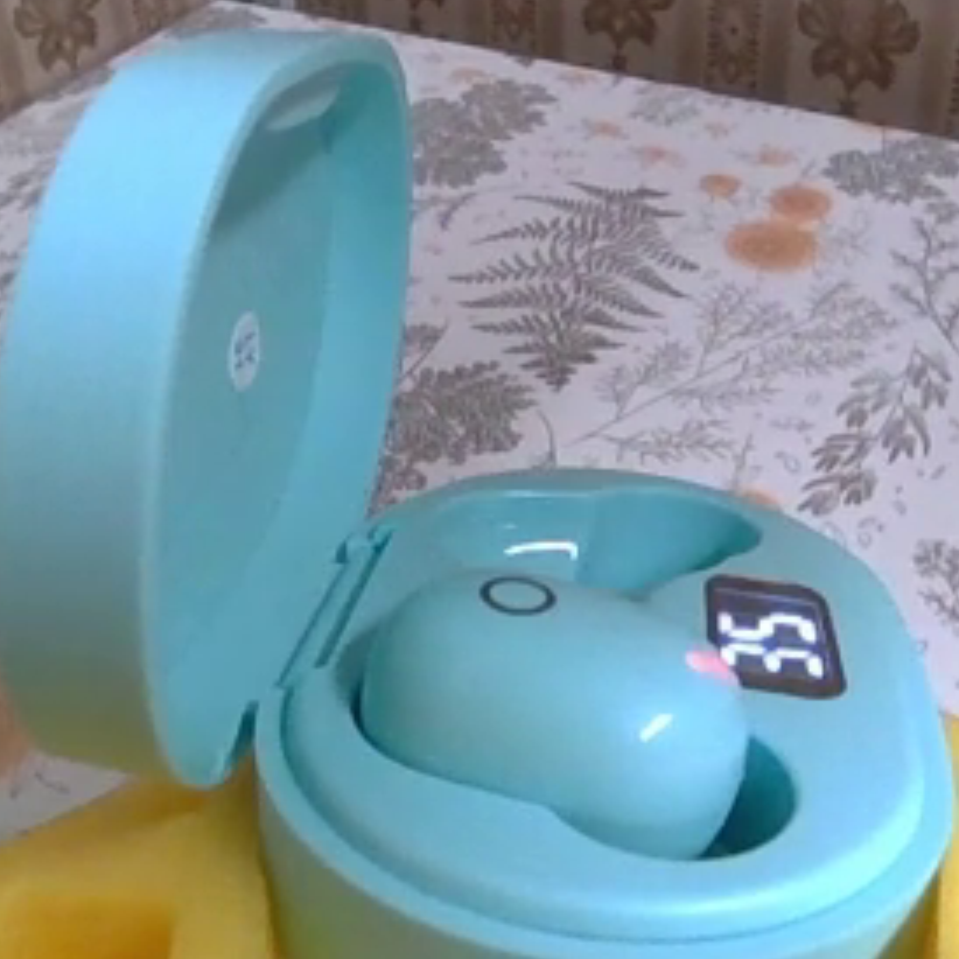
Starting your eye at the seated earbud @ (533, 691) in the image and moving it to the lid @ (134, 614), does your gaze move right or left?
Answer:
left
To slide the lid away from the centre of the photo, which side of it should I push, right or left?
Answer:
right
